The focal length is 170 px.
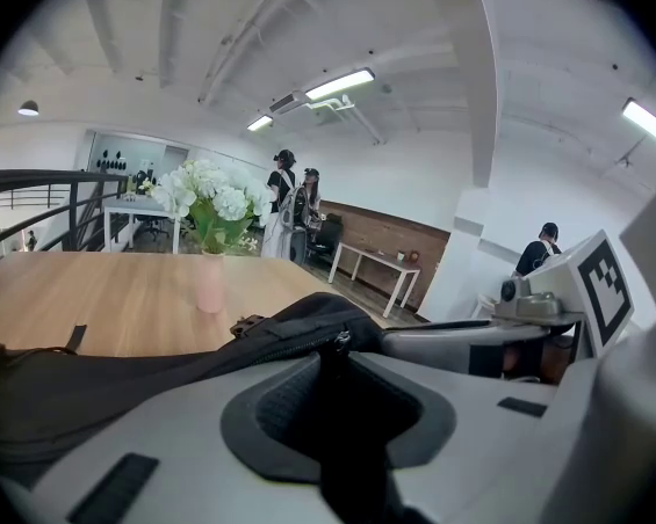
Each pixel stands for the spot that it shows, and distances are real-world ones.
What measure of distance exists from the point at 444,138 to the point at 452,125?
9.91 inches

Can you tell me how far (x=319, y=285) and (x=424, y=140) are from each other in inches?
128.51

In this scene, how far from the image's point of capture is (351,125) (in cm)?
271.2

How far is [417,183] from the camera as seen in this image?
2560 millimetres

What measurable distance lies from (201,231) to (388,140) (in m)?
3.69

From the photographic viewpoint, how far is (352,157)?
131.92 inches

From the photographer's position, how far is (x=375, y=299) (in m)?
2.75

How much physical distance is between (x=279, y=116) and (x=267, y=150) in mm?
2032

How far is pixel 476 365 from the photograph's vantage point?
0.07 meters

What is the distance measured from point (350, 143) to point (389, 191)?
1541 millimetres

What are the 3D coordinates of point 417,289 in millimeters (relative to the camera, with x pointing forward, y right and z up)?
(2585, 1427, -429)

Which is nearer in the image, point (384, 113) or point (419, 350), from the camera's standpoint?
point (419, 350)

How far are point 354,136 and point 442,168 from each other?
6.568ft

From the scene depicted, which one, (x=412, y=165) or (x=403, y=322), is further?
(x=412, y=165)

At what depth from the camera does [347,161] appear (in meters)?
3.42

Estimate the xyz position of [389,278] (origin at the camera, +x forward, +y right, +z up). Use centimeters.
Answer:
(291.0, 106.3, -28.7)

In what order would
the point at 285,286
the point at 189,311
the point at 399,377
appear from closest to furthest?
the point at 399,377 → the point at 189,311 → the point at 285,286

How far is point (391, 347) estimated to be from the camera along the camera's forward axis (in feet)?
0.32

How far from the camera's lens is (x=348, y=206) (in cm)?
346.1

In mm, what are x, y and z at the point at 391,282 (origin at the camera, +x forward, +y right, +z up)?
(2875, 1094, -345)

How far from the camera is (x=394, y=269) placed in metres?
2.85

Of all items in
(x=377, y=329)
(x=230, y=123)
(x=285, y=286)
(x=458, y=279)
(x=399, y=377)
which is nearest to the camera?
(x=399, y=377)
